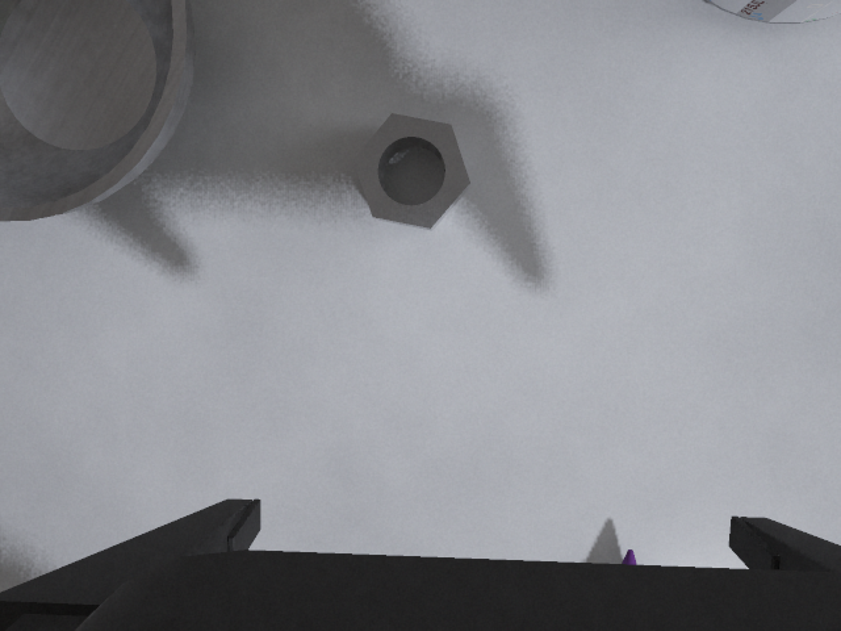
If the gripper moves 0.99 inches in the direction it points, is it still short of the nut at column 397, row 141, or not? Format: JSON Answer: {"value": true}
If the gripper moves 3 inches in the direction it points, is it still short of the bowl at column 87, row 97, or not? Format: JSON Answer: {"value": false}
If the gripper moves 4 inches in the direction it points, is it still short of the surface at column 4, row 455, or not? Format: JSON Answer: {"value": false}
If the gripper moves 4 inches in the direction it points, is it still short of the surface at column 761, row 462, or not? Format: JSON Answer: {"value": false}
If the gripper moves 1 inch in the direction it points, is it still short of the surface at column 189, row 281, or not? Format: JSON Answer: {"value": true}
